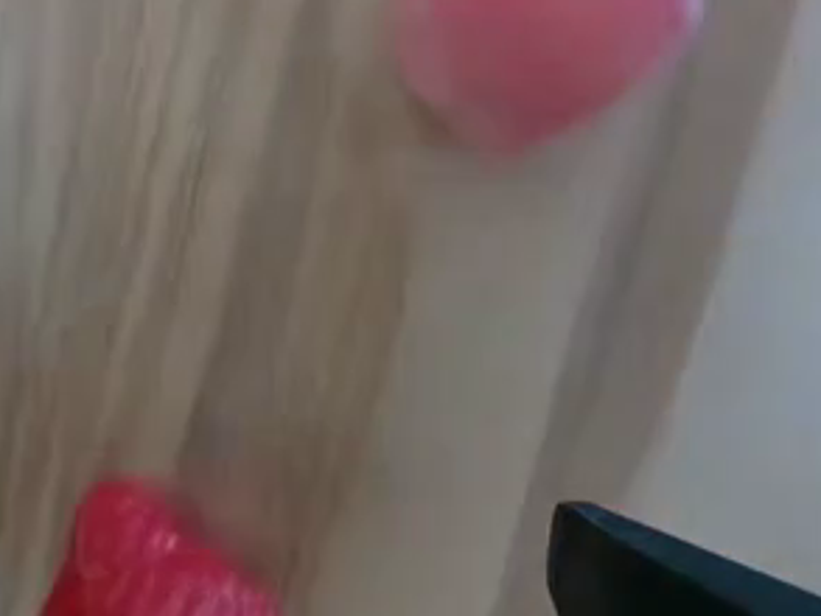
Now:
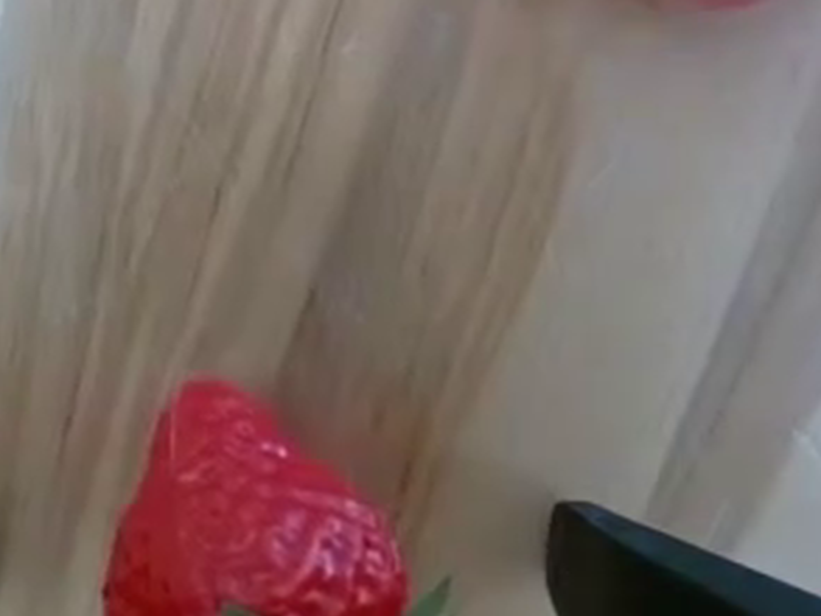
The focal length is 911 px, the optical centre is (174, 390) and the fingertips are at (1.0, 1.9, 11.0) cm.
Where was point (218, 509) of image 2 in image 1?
[116, 597]
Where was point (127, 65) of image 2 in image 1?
[27, 220]
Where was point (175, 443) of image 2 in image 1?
[81, 543]
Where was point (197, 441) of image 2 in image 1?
[99, 539]
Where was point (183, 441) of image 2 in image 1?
[88, 540]
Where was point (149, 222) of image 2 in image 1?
[55, 351]
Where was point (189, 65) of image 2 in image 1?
[80, 215]
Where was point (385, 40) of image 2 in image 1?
[244, 182]
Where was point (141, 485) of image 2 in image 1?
[57, 582]
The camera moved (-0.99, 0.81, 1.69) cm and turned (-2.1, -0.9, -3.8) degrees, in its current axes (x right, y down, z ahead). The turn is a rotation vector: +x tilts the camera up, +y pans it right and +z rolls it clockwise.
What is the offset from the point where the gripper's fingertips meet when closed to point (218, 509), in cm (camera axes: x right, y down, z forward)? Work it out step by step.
Match in image 1: (116, 597)
Lens distortion: small
With the camera's turn undone = (116, 597) rotated by (2.1, 0.9, 3.8) degrees = (118, 558)
Parallax in x = 118 - 218 = -100 px
Pixels from centre = 118 - 174 = -56 px
Depth = (focal length * move right - pixels from centre * move ahead) / parallax = (911 * (-0.99) - (-56) * 1.69) / (-100) = (-901.89 - (-94.64)) / (-100) = -807.25 / (-100) = 8.1 cm
Right of the camera = (x - centre x) * depth / focal length = (218 - 174) * 8.1 / 911 = 0.4 cm
Down from the camera = (y - centre y) * depth / focal length = (509 - 390) * 8.1 / 911 = 1.1 cm
From the fingertips = (right, down, depth) - fingertips = (0.4, 1.1, 8.1) - (1.0, 1.9, 11.0) = (-0.6, -0.8, -2.9) cm
Between the fingers? maybe
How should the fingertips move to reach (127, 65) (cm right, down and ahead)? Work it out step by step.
Match in image 1: (27, 220)
Lens distortion: small
With the camera's turn undone = (27, 220) rotated by (2.1, 0.9, 3.8) degrees = (53, 177)
Parallax in y = 177 - 65 = 112 px
Pixels from centre = 177 - 390 = -213 px
Depth = (focal length * move down - pixels from centre * move ahead) / parallax = (911 * 0.81 - (-213) * 1.69) / 112 = (737.91 - (-359.97)) / 112 = 1097.88 / 112 = 9.8 cm
Right of the camera = (x - centre x) * depth / focal length = (127 - 174) * 9.8 / 911 = -0.5 cm
Down from the camera = (y - centre y) * depth / focal length = (65 - 390) * 9.8 / 911 = -3.5 cm
From the fingertips = (right, down, depth) - fingertips = (-0.5, -3.5, 9.8) - (1.0, 1.9, 11.0) = (-1.5, -5.4, -1.2) cm
Between the fingers? no
